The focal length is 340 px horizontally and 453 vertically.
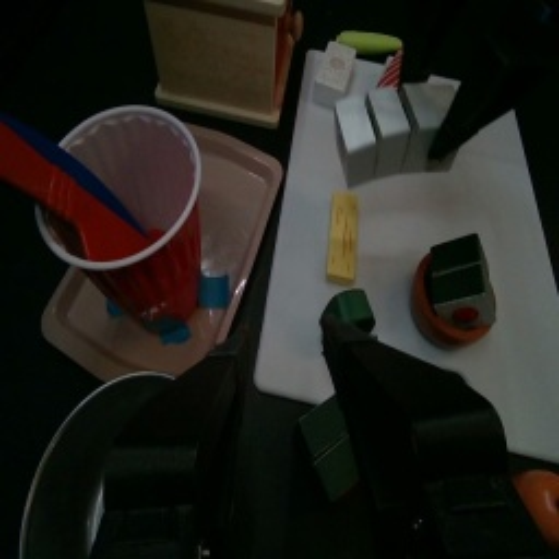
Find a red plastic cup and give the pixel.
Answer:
[132, 208]

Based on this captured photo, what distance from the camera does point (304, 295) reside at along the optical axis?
0.232 meters

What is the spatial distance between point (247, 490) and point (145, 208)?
0.141 meters

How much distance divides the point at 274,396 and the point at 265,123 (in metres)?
0.169

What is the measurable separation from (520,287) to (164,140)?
24.8 cm

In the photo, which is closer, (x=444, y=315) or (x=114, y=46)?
(x=444, y=315)

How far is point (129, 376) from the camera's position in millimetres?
183

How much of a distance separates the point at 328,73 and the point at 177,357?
8.30 inches

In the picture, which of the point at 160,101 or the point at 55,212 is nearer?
the point at 55,212

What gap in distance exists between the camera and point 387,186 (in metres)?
0.268

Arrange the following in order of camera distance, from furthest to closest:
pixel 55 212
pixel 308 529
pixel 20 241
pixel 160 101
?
1. pixel 160 101
2. pixel 20 241
3. pixel 308 529
4. pixel 55 212

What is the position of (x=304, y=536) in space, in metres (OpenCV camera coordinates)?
(0.013, 0.103, 0.183)

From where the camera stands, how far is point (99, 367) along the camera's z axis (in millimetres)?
205

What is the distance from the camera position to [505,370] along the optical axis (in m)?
0.218

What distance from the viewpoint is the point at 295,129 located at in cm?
28.6

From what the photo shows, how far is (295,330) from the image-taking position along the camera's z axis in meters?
0.223

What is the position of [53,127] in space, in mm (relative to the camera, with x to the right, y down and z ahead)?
(-186, -94, 276)

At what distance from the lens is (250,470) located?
0.194 metres
